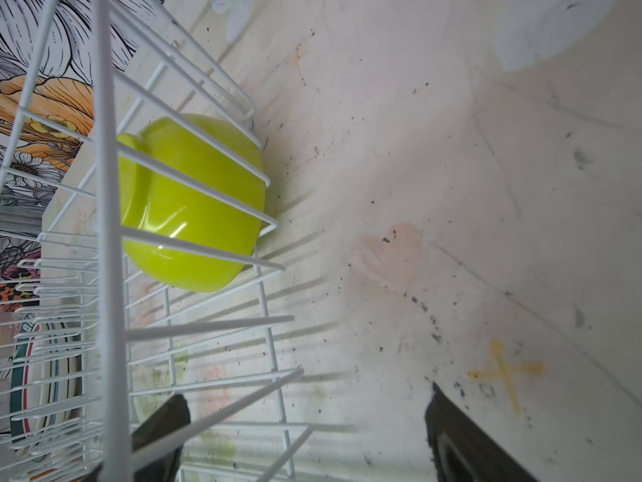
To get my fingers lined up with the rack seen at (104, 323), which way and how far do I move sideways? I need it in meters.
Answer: Maybe 0.044 m to the left.
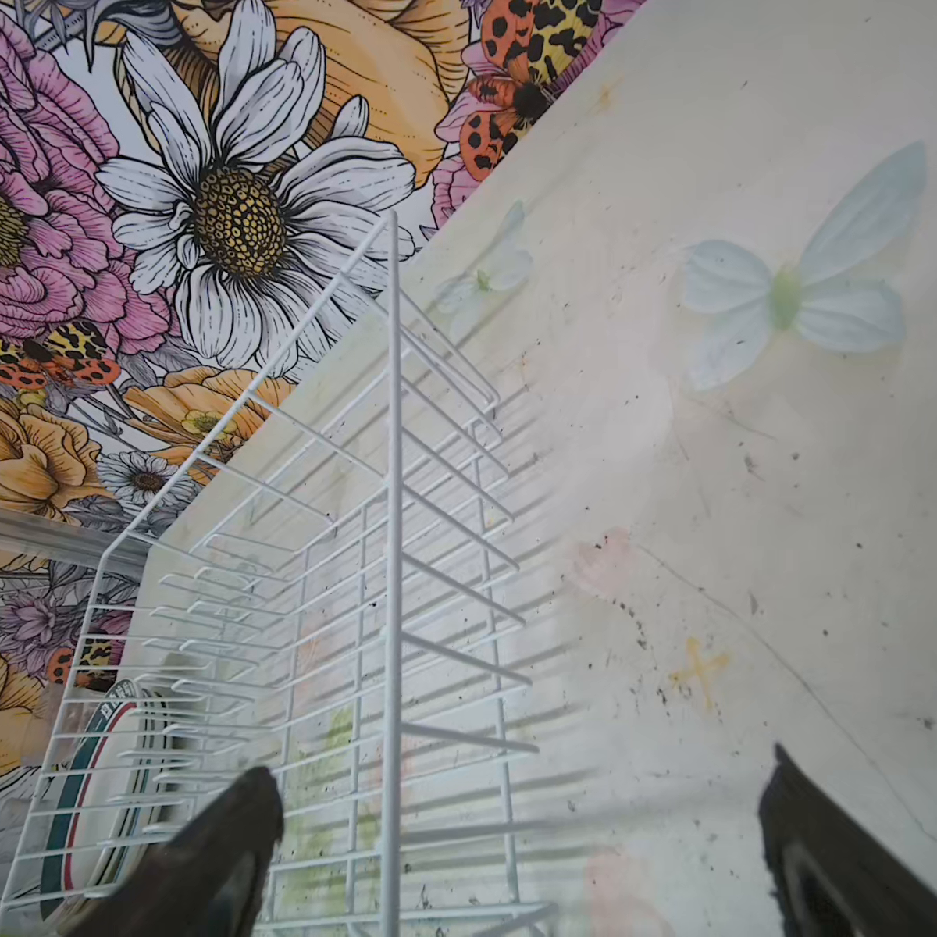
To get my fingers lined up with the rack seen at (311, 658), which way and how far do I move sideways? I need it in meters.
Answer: Maybe 0.157 m to the left.
